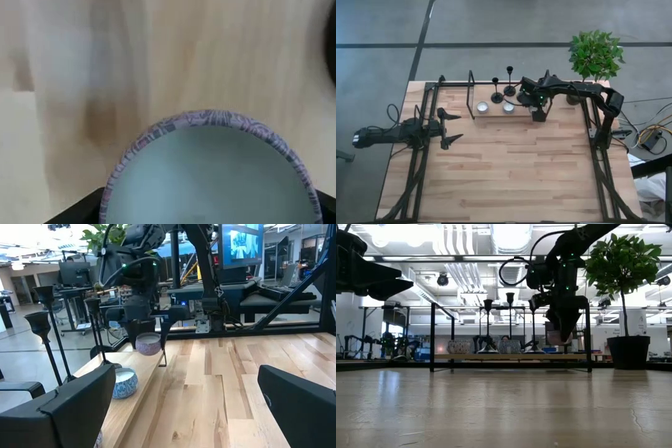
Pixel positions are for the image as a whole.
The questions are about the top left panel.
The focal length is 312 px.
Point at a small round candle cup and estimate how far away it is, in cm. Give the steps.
Location: (209, 218)
Endpoints: (100, 217), (322, 217)
Apparent size = 322 - 100 = 222 px
True size ≈ 6.1 cm
Depth = focal length × true size / apparent size = 312 × 6.1 / 222 = 8.6 cm
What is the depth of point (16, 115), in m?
0.173
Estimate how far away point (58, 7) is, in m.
0.162
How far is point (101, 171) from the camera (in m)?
0.185
